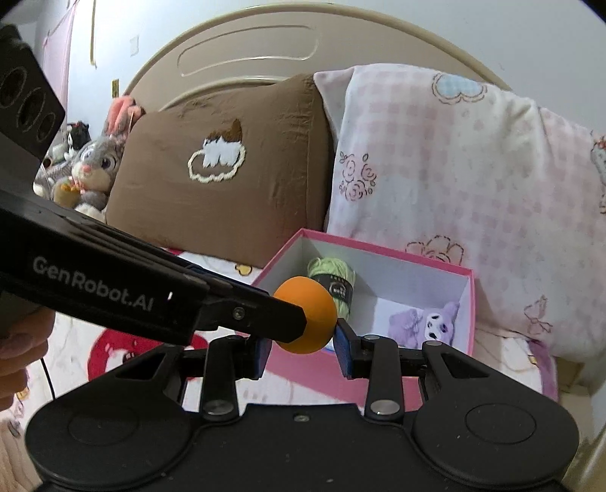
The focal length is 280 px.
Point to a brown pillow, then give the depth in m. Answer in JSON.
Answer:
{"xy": [227, 170], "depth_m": 0.485}

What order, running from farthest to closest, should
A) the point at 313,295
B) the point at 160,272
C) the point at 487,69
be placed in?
the point at 487,69 → the point at 313,295 → the point at 160,272

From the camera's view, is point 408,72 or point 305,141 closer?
point 408,72

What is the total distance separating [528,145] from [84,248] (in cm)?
44.0

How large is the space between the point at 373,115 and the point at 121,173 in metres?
0.664

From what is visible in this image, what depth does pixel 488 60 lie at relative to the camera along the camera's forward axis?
28.7 cm

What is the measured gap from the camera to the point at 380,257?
0.427 metres

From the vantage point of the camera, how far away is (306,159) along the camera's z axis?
1.448 feet

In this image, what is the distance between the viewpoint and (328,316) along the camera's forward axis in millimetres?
138

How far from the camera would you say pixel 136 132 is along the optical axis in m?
0.647

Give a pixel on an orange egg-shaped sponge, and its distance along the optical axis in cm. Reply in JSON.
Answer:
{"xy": [307, 314], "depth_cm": 13.4}

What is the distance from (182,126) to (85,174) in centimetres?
37.3

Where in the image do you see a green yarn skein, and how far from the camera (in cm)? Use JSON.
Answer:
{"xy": [333, 280], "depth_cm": 42.1}

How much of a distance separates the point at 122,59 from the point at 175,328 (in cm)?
130.0

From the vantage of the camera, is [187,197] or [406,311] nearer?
[406,311]

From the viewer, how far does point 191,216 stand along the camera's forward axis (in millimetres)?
551

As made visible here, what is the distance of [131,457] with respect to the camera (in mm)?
35

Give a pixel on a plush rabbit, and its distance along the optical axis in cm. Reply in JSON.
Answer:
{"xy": [93, 167], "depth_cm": 63.6}

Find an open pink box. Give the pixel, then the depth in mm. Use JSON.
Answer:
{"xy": [379, 246], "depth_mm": 418}

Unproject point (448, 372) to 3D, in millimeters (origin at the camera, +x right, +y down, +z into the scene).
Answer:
(42, 32, 68)

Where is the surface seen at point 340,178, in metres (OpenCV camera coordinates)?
(0.064, -0.135, 0.438)

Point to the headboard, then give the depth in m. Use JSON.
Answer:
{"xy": [246, 57], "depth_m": 0.483}

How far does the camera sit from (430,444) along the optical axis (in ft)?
0.133
